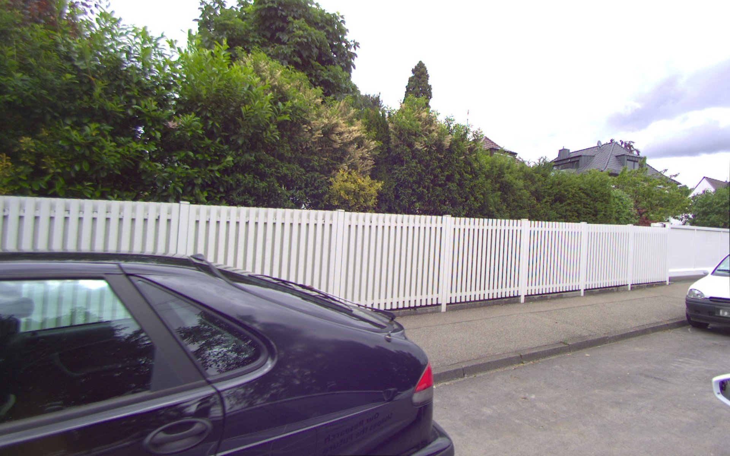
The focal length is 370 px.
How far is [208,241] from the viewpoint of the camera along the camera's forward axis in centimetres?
480

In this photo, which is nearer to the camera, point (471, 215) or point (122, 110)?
point (122, 110)

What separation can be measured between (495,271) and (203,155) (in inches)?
221

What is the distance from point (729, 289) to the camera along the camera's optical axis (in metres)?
6.07

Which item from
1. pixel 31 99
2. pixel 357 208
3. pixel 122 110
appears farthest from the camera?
pixel 357 208

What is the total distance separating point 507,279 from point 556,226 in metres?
1.92

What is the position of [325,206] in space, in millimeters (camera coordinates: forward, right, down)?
(5893, -672, -371)

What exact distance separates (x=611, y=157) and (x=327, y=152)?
46.1 metres

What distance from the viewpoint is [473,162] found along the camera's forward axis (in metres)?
7.33

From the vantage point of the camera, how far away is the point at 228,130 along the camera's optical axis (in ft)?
18.1

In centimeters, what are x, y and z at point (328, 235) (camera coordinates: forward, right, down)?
(560, -58, 6)

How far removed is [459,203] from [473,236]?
734mm

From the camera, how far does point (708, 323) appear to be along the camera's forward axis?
685cm

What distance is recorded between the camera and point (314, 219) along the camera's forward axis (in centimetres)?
550

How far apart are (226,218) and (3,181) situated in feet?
7.45

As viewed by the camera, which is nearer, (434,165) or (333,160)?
(333,160)

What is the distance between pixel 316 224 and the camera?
5504mm

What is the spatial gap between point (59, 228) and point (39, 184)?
63 centimetres

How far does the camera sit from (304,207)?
5466mm

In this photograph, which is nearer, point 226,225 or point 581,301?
point 226,225

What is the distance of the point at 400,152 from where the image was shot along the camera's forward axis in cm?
638

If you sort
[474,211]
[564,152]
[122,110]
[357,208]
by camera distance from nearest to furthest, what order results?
[122,110] < [357,208] < [474,211] < [564,152]

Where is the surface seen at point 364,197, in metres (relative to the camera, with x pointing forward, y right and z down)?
(6.11, -0.05, -0.53)
